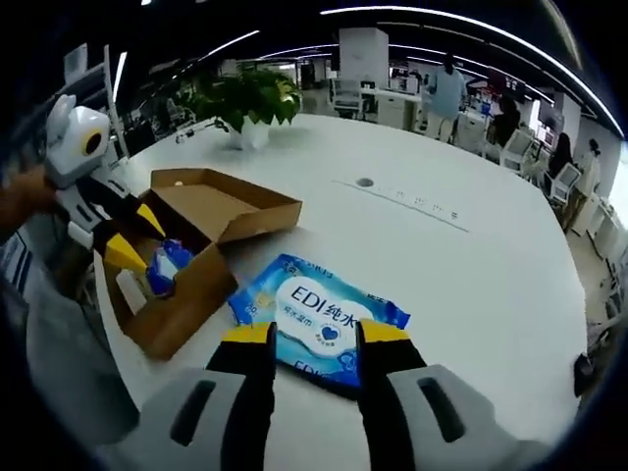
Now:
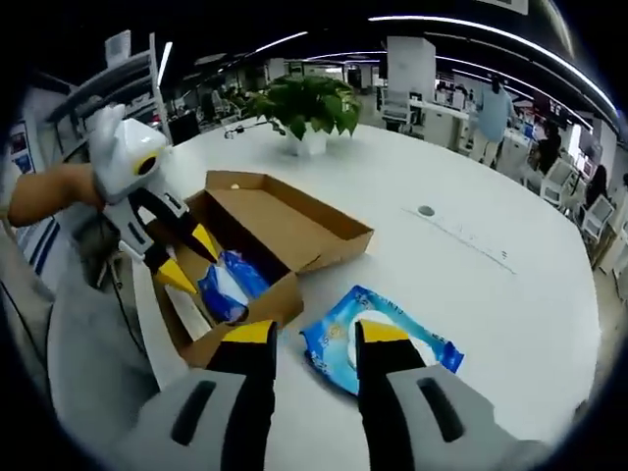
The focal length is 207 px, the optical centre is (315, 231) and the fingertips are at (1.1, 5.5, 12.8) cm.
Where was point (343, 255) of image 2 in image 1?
[269, 227]
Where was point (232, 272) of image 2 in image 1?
[171, 257]
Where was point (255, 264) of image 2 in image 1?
[192, 249]
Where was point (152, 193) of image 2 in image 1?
[99, 181]
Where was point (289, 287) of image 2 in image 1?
[211, 258]
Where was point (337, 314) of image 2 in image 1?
[263, 283]
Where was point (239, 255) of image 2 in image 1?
[179, 243]
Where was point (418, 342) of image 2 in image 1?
[352, 305]
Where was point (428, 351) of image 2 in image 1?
[366, 314]
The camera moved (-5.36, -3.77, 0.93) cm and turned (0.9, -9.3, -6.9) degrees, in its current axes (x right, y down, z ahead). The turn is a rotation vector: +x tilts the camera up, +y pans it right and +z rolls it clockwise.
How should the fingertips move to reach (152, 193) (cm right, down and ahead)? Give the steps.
Same point in image 1: (99, 181)
Lens distortion: too large to triangulate
Depth ≈ 17.2 cm
Right of the camera ≈ -17.7 cm
Down from the camera ≈ -4.2 cm
From the fingertips = (right, down, depth) - fingertips = (-17.7, -4.2, 17.2) - (1.1, 5.5, 12.8) = (-18.8, -9.7, 4.4) cm
If I closed now, would that point be between the fingertips? no
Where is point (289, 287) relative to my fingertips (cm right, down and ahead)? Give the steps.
Same point in image 1: (211, 258)
Lens distortion: too large to triangulate
Depth ≈ 21.5 cm
Right of the camera = (x - centre x) · depth / focal length = (289 - 315) · 21.5 / 207 = -2.7 cm
Down from the camera = (y - centre y) · depth / focal length = (287 - 231) · 21.5 / 207 = 5.8 cm
From the fingertips = (right, down, depth) - fingertips = (-2.7, 5.8, 21.5) - (1.1, 5.5, 12.8) = (-3.8, 0.3, 8.7) cm
If I closed now, would that point be between the fingertips? no
